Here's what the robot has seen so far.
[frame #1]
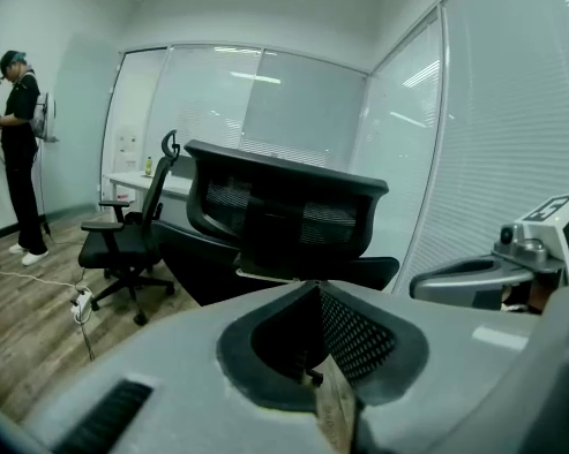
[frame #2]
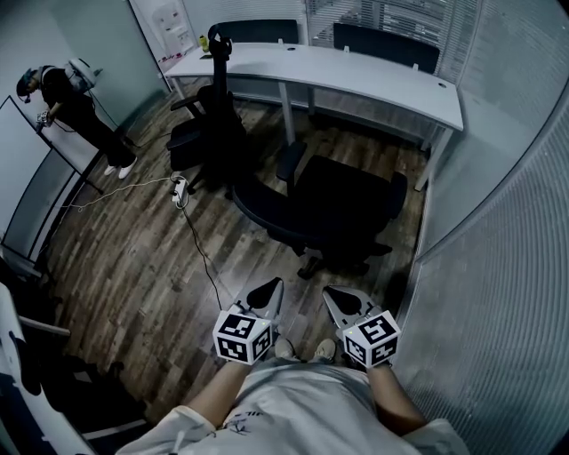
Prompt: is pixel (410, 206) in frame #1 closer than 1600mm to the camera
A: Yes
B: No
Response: A

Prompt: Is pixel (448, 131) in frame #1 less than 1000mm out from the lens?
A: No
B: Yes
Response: B

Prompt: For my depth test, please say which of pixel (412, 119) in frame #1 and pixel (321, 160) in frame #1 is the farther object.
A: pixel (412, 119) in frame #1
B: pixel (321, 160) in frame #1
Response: B

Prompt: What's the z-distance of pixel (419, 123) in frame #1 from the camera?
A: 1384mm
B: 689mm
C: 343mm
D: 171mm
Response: B

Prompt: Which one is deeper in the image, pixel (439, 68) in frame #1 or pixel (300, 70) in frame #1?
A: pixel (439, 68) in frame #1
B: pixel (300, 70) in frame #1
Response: B

